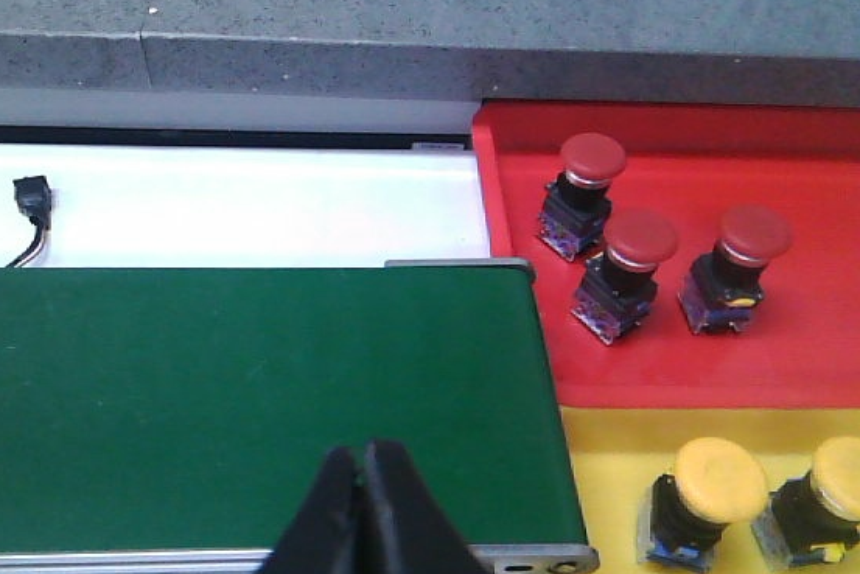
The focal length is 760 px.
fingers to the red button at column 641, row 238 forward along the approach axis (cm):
29.0
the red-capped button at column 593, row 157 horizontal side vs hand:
right
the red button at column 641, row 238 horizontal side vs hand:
right
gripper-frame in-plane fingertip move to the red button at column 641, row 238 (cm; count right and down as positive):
(14.2, 4.3)
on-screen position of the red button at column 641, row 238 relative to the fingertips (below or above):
above
